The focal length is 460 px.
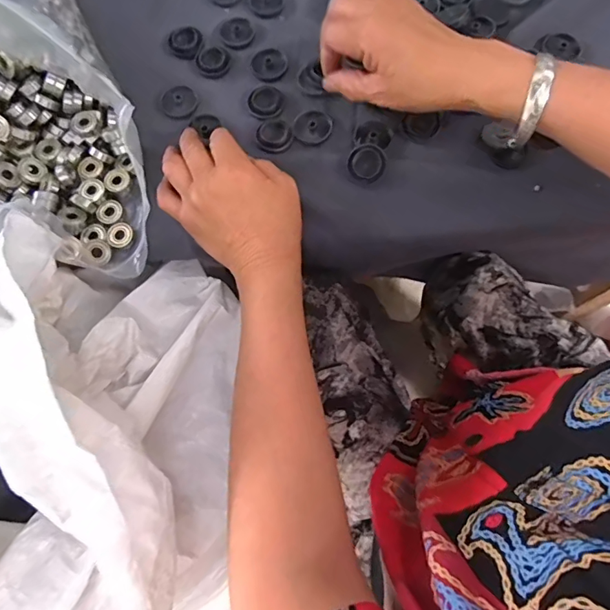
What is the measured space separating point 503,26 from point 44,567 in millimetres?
548

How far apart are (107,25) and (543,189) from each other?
1.412 ft

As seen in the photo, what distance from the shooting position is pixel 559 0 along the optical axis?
43.2 centimetres

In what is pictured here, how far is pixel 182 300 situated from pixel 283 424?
16.8 cm

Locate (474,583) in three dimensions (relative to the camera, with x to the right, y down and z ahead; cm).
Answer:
(8.3, 13.7, 22.7)

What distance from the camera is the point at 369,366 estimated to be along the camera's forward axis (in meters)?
0.410

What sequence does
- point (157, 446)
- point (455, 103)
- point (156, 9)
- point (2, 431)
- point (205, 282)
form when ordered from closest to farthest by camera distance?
point (2, 431), point (455, 103), point (157, 446), point (205, 282), point (156, 9)

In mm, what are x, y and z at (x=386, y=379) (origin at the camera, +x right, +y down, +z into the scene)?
(74, 68, 423)

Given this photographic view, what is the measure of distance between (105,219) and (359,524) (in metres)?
0.341

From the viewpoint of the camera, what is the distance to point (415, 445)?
41.5cm

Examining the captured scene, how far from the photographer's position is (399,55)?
1.052ft

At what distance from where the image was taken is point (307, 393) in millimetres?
306

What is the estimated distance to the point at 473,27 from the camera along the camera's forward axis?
41.7 cm

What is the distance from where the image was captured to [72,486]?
9.44 inches

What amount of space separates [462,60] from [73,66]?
310mm

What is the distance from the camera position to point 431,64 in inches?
12.56

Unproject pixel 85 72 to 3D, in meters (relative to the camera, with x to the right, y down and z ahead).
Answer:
(-0.185, -0.196, 0.390)

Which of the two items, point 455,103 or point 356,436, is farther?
point 356,436

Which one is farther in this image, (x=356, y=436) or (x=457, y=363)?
(x=457, y=363)

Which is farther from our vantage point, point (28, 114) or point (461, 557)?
point (28, 114)

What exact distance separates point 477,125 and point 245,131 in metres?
0.196

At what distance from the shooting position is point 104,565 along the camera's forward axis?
0.237 metres

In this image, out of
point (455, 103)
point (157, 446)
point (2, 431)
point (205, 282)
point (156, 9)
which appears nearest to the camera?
point (2, 431)
